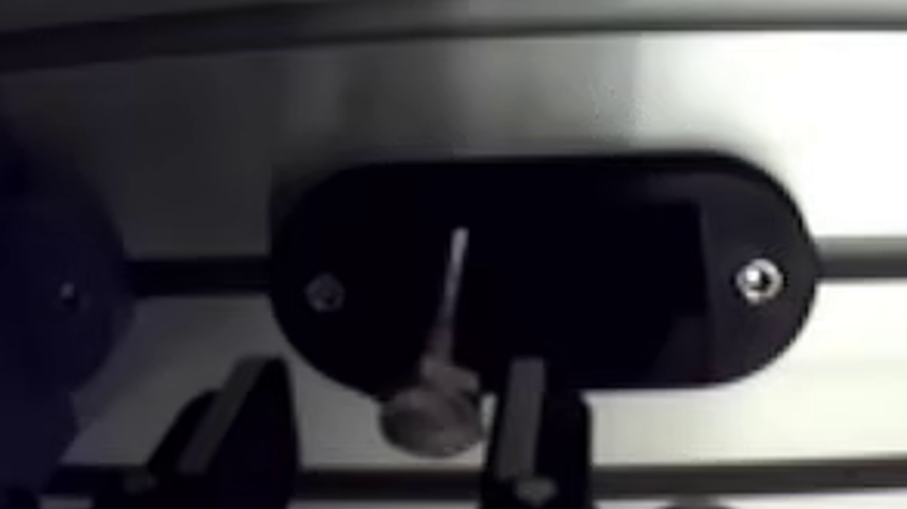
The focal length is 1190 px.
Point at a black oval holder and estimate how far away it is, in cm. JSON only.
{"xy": [643, 254], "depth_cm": 21.1}
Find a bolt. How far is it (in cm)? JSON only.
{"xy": [757, 282], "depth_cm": 21.6}
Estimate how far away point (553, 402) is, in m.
0.162
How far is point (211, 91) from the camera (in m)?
0.215
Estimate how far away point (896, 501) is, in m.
0.250
